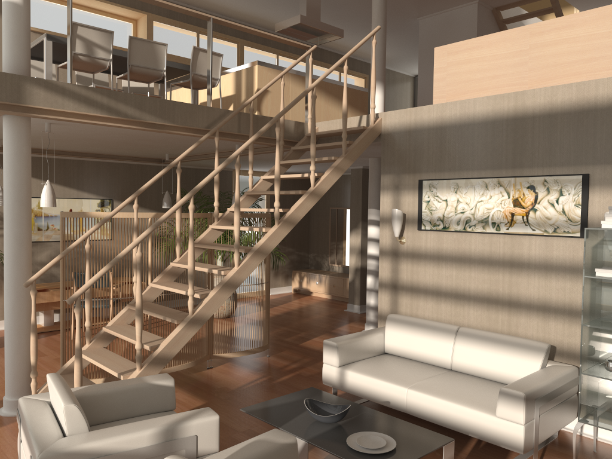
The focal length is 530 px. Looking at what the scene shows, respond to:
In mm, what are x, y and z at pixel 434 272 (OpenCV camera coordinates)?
(1221, 411, 5025)

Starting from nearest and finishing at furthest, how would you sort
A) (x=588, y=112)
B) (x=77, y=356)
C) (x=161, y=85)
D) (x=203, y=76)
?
1. (x=77, y=356)
2. (x=588, y=112)
3. (x=203, y=76)
4. (x=161, y=85)

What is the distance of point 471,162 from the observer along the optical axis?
473 centimetres

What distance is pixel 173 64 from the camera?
6373 mm

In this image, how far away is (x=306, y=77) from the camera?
6.24m

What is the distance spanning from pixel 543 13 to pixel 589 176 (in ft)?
19.0

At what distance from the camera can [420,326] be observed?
4.62m

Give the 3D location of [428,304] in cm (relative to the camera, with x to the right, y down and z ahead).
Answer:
(117, 72, 508)

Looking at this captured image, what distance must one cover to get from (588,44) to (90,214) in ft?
14.3

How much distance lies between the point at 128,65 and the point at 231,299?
3774 millimetres

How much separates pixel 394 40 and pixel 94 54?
6.88 m

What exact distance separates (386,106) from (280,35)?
3489 millimetres

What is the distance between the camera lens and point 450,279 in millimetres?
4903

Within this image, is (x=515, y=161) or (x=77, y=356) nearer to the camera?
(x=77, y=356)

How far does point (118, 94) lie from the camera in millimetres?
4640

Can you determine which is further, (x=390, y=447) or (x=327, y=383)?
(x=327, y=383)

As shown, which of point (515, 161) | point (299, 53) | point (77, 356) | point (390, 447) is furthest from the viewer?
point (299, 53)

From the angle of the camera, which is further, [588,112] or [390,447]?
[588,112]

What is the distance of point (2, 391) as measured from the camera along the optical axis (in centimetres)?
482

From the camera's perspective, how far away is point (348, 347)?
452cm

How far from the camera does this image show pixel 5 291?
14.0 ft

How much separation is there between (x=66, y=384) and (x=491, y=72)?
420 centimetres

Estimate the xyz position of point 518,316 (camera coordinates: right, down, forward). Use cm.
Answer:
(178, 73, 444)
